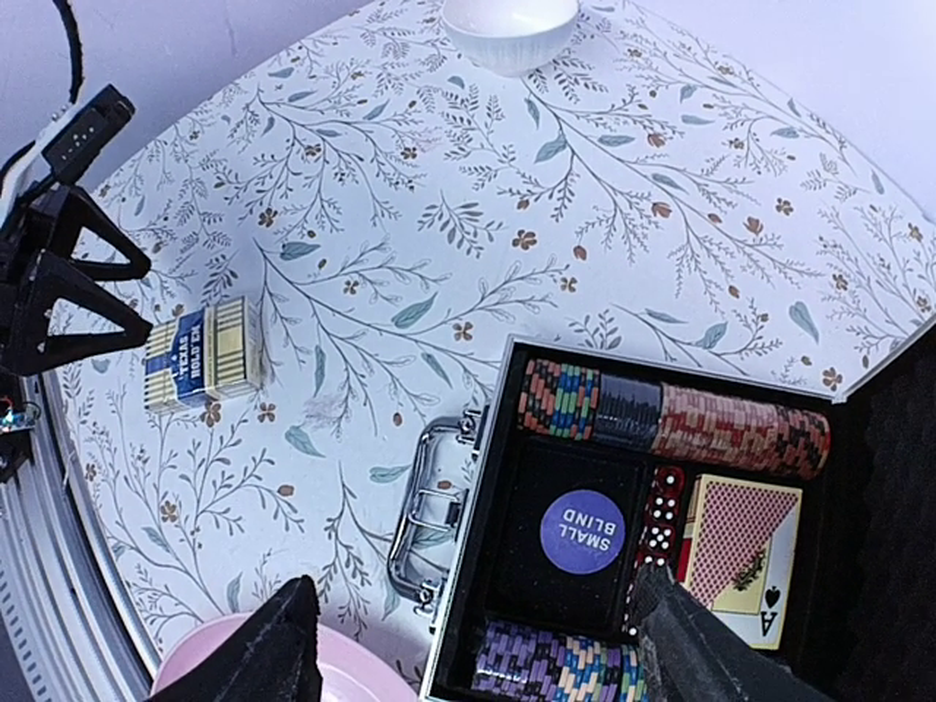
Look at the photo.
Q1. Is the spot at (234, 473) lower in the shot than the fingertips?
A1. No.

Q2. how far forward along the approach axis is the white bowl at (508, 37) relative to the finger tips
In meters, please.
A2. 0.35m.

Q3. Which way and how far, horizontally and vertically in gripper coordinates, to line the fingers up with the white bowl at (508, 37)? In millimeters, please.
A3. Right: 29mm / up: 163mm.

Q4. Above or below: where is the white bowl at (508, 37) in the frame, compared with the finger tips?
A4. Above.

